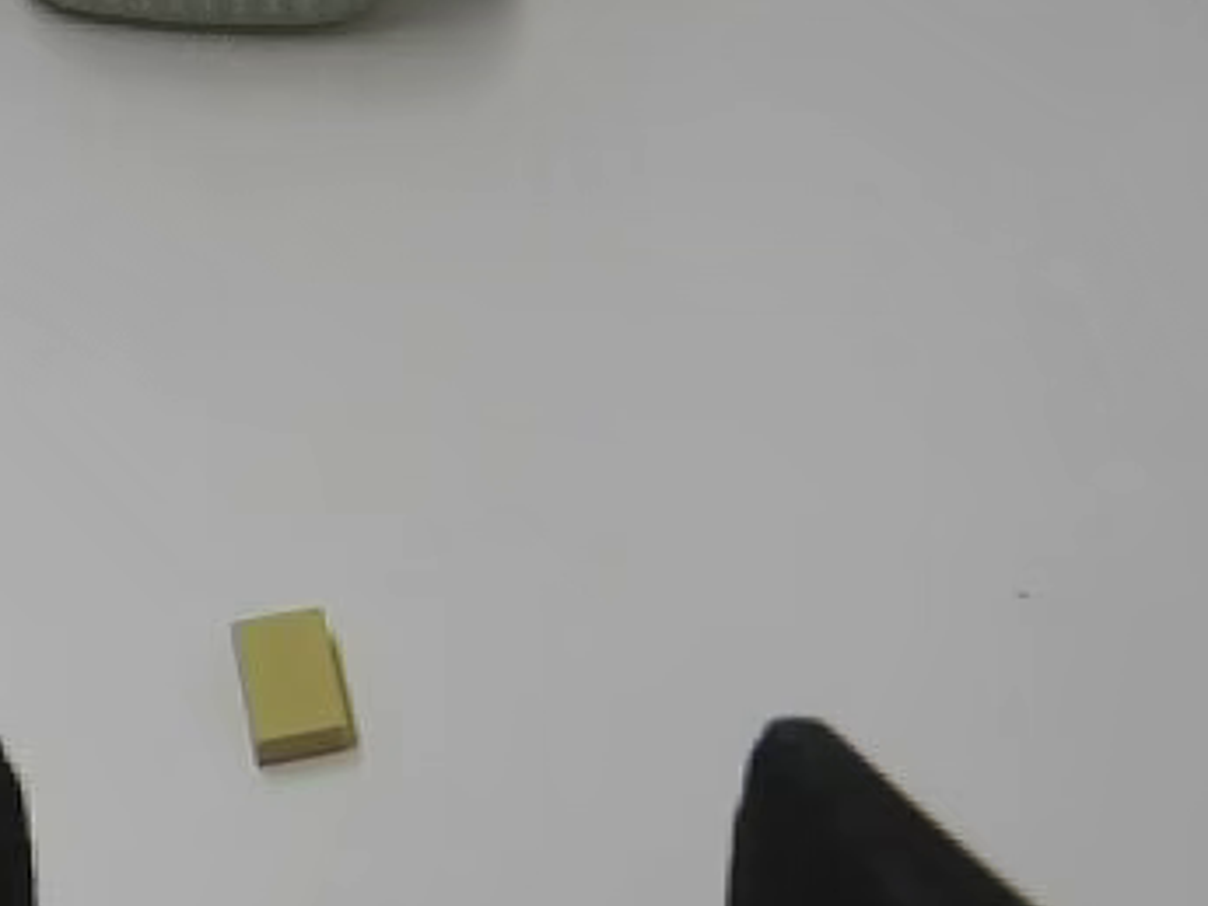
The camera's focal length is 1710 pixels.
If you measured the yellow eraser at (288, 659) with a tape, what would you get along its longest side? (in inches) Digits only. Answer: 1.3
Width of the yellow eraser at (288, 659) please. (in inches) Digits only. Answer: 0.8
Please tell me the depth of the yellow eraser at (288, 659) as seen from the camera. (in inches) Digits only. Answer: 14.9
